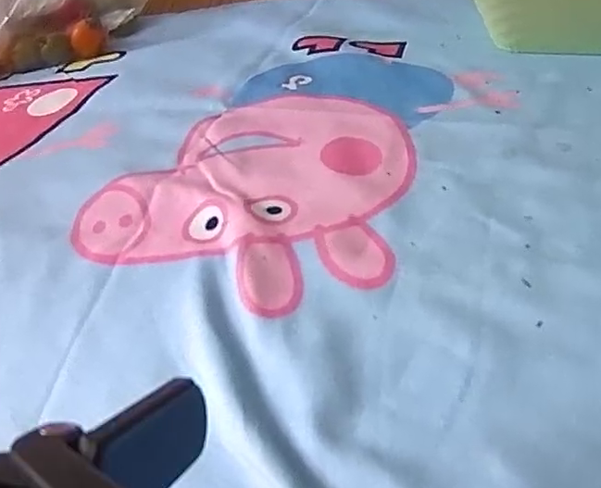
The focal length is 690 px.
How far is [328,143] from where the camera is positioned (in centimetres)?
32.6

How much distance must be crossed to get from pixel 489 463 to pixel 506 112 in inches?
7.73

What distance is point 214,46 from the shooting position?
477 mm

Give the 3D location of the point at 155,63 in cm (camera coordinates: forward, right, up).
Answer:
(46.9, -10.5, 12.5)

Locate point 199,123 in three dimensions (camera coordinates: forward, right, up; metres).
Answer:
(0.373, -0.056, 0.065)

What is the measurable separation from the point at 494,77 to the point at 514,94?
0.090 feet

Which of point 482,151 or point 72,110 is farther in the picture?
point 72,110

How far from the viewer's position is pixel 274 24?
49.2cm

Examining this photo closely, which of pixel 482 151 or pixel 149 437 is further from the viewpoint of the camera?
pixel 482 151

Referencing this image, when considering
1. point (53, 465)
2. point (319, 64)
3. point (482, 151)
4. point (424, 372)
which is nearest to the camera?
point (53, 465)

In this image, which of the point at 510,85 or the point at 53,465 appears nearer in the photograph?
the point at 53,465

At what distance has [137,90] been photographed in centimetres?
43.4

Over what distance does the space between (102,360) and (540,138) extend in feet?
0.682

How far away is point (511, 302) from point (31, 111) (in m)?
0.364

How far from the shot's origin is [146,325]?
0.820 ft

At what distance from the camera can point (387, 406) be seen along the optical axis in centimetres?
19.9

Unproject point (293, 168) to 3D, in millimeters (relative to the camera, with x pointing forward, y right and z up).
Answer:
(315, -4, 34)

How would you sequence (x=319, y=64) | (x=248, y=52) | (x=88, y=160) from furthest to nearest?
(x=248, y=52), (x=319, y=64), (x=88, y=160)

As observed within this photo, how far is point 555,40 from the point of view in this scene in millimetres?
361

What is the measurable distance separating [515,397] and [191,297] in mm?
124

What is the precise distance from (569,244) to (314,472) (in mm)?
124

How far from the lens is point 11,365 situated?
0.249 m

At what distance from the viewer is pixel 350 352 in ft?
0.720
